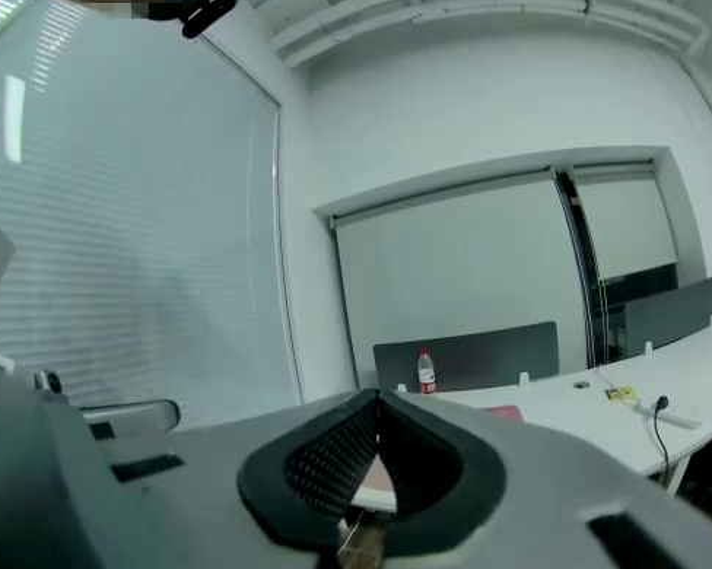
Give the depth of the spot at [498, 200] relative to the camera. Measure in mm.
940 mm

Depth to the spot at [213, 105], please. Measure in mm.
669 mm

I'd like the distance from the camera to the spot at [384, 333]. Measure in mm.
1160 mm

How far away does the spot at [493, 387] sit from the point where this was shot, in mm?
762 mm

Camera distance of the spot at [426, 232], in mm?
1090 mm

